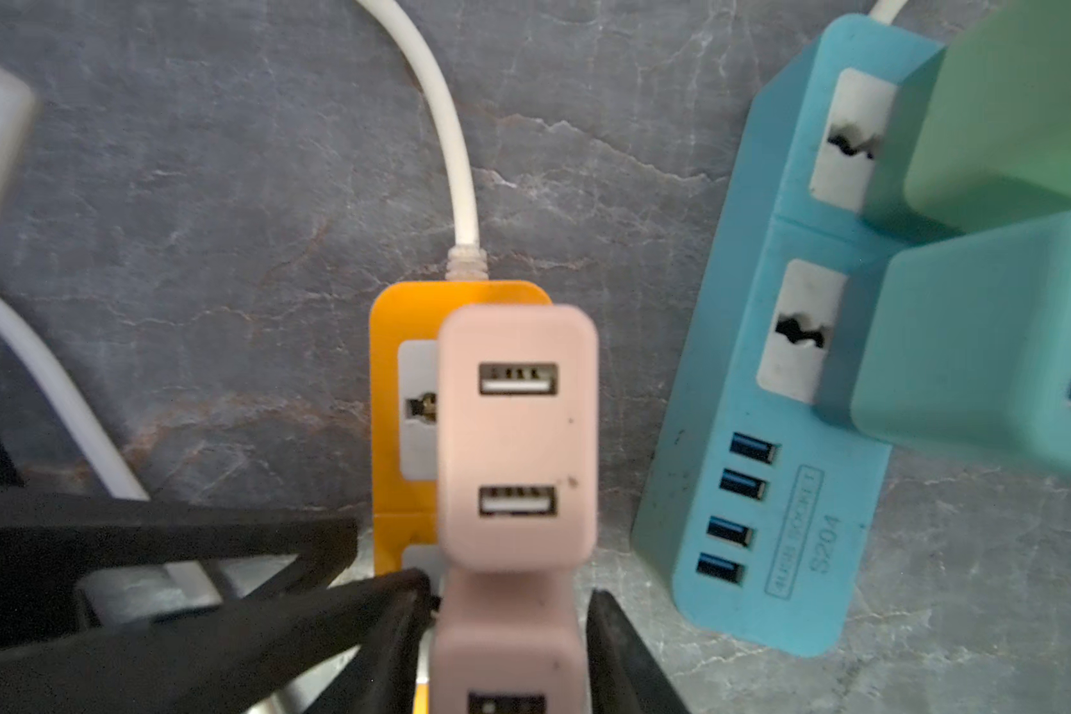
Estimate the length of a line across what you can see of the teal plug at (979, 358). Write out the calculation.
Real size: about 4.1 cm
Opposite edges: (979, 233), (979, 459)
Size in pixels = 459 - 233 = 226 px
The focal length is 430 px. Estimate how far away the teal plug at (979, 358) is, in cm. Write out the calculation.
Distance from the camera = focal length * real size / size in pixels = 430 * 4.1 / 226 = 7.8 cm
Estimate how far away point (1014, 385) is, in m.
0.07
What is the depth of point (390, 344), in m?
0.11
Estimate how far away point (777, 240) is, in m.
0.12
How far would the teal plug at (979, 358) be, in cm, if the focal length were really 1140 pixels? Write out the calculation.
Distance from the camera = focal length * real size / size in pixels = 1140 * 4.1 / 226 = 20.7 cm
